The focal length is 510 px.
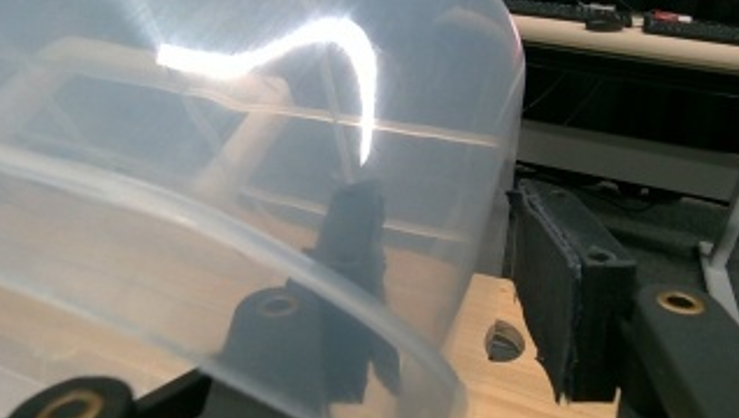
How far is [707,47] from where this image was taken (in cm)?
105.1

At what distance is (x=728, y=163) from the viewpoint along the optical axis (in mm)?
1445

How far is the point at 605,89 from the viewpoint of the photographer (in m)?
1.741

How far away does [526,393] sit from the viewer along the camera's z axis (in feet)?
1.221

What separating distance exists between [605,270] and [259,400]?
49mm

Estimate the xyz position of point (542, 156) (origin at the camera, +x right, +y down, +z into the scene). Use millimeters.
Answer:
(595, -179, 1687)

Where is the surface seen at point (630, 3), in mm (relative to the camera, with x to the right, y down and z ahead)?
(795, -625, 1447)

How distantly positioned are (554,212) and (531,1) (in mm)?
1512

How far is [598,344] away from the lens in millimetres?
72

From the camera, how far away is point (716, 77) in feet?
3.009

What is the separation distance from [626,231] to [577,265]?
1.924 m

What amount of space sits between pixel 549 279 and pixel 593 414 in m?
0.332

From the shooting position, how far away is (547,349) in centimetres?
8.2

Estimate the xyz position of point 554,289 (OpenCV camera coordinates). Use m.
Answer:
(0.029, 0.013, 0.079)

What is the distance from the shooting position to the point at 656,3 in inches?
56.15

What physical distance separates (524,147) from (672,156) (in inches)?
18.25

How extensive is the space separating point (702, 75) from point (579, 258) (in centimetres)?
108.8

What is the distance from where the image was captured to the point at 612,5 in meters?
1.433
